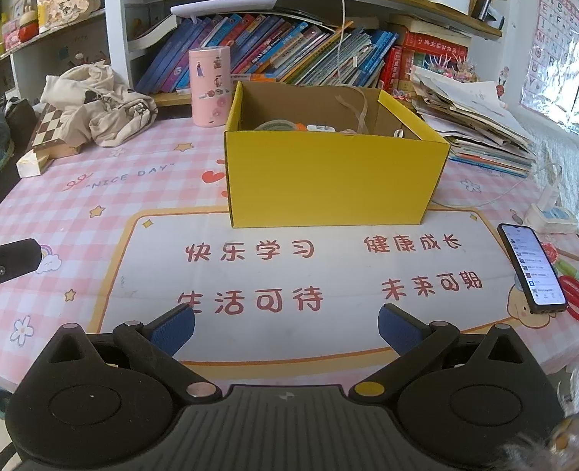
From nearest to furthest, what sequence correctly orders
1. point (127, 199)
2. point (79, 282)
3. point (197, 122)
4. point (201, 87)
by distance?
1. point (79, 282)
2. point (127, 199)
3. point (201, 87)
4. point (197, 122)

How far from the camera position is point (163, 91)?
61.7 centimetres

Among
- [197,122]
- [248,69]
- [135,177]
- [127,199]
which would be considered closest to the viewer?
[127,199]

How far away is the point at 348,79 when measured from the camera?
2.127 ft

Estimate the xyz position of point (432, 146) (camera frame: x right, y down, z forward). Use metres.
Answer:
(0.156, -0.097, 0.273)

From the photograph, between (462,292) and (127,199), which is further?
(127,199)

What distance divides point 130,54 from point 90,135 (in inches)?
8.43

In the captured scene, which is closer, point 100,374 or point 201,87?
point 100,374

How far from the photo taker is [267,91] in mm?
415

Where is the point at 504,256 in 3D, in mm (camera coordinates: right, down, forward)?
(306, 28, 323)

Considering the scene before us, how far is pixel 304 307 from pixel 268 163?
0.142 meters

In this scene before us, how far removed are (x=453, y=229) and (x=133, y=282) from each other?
406mm

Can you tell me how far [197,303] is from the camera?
253 millimetres

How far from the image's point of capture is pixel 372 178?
297 mm

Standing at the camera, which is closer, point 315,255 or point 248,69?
point 315,255

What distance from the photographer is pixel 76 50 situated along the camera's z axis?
0.616m

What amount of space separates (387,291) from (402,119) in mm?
250

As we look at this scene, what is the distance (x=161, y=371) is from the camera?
60 millimetres

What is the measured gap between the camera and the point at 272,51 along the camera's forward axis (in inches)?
22.92

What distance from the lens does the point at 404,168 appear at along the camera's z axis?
11.43 inches

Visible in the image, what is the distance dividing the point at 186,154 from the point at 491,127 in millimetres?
588

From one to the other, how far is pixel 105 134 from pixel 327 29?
56.7cm

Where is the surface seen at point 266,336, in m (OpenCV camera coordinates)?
(-0.020, 0.086, 0.235)
